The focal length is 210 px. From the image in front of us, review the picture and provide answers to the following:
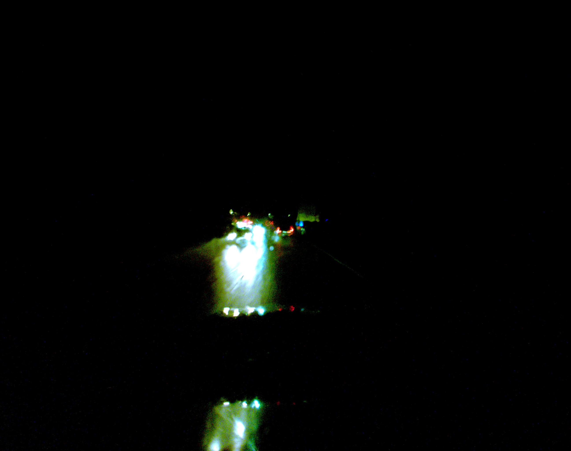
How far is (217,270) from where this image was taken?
731 centimetres

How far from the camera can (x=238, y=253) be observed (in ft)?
38.8

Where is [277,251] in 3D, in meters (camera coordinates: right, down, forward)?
(-0.69, 1.53, 12.28)

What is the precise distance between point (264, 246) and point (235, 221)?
53.8 ft

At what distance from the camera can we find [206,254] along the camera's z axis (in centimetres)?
1172

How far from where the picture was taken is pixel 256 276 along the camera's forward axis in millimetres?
6341

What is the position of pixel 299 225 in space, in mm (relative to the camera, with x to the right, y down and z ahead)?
(1817, 210, 40859)

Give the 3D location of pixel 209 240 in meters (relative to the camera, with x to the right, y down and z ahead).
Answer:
(-8.74, 1.70, 23.27)

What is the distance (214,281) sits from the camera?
6.01 meters

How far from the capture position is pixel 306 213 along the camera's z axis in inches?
1612

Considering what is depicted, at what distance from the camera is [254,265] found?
8.09m

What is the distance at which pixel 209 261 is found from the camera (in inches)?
360

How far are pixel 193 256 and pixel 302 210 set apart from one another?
103 ft

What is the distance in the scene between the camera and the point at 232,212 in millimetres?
30525
